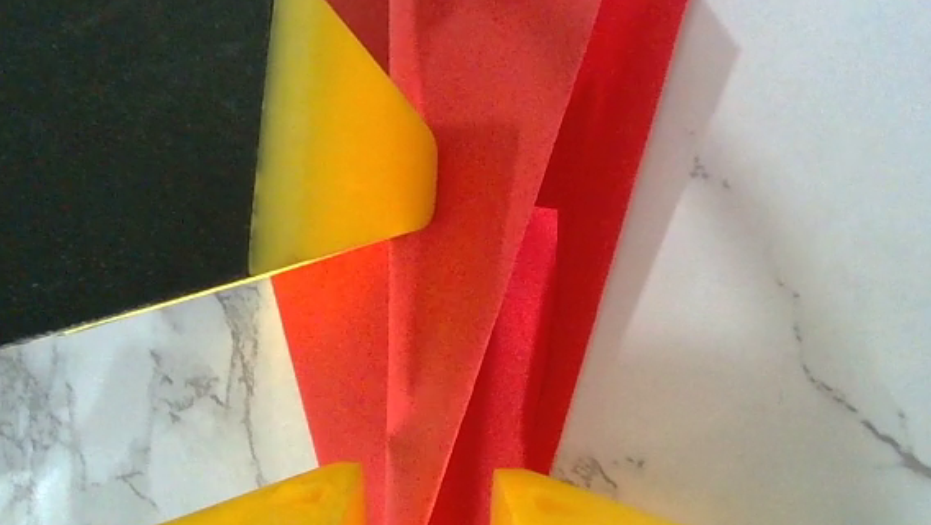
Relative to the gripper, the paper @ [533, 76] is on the right.
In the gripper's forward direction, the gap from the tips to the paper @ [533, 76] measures 1.3 in.
